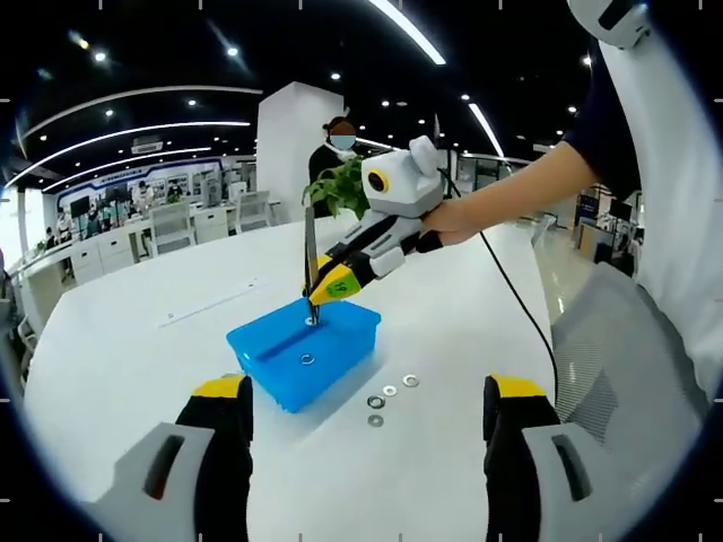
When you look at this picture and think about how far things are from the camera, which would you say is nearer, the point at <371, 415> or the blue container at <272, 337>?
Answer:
The point at <371, 415> is in front.
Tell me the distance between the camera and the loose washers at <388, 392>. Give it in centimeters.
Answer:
Looks like 24.3 cm.
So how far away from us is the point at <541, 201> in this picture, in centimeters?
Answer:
Roughly 21.9 cm from the viewpoint.
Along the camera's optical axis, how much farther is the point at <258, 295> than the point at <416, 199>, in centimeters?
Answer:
Something like 22.8 cm.
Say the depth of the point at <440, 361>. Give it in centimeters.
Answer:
That's 28.9 cm.
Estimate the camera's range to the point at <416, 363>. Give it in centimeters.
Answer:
Maybe 28.8 cm.
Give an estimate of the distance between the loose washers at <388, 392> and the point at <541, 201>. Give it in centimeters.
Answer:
Around 28.7 cm.
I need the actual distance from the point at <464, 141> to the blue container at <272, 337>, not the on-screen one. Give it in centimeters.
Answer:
About 597.7 cm.
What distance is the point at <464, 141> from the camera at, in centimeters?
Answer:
About 472.0 cm from the camera.
